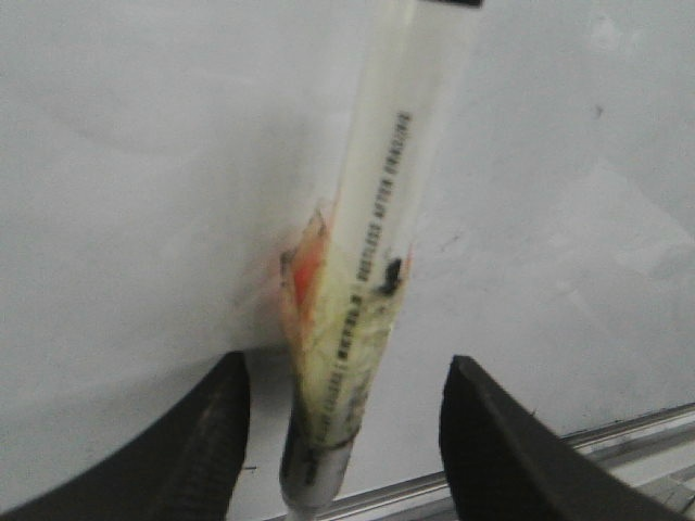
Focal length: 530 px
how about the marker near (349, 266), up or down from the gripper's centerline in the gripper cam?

up

